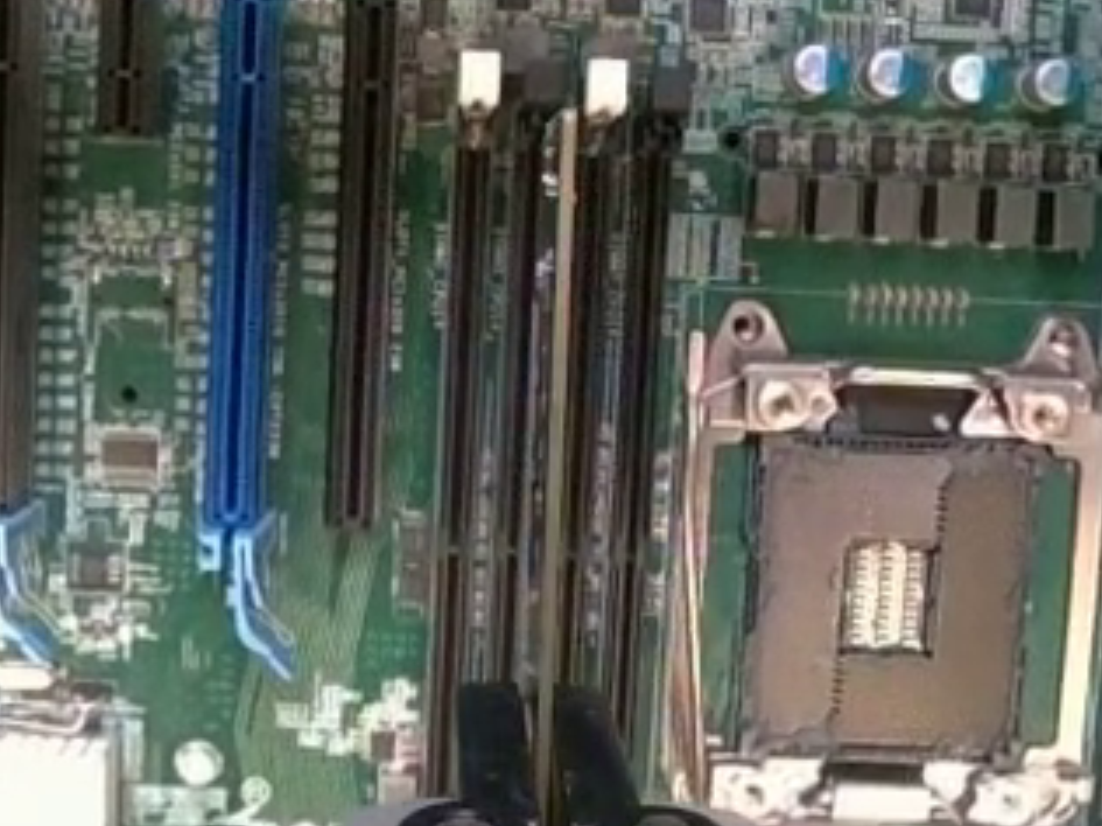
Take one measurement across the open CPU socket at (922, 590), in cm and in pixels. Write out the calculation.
Real size ≈ 6.2 cm
Edges: (749, 580), (1095, 600)
Size in the image = sqrt((1095 - 749)^2 + (600 - 580)^2) = 347 px
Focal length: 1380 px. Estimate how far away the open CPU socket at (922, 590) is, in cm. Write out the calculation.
Distance = focal length * real size / size in the image = 1380 * 6.2 / 347 = 24.7 cm
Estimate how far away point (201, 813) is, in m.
0.246
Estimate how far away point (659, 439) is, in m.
0.240
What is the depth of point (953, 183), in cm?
23.3
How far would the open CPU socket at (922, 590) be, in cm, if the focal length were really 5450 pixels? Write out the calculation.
Distance = focal length * real size / size in the image = 5450 * 6.2 / 347 = 97.4 cm
